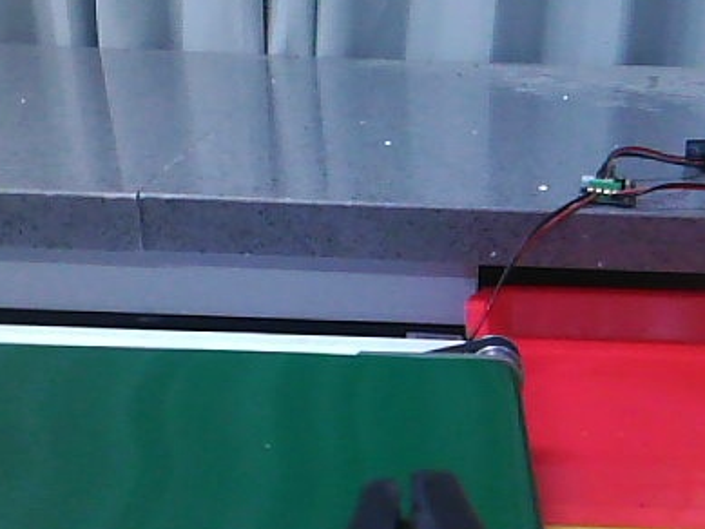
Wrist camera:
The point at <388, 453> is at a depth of 35 centimetres.
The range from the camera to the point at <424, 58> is 115 centimetres.
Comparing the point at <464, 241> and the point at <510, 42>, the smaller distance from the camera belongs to the point at <464, 241>.
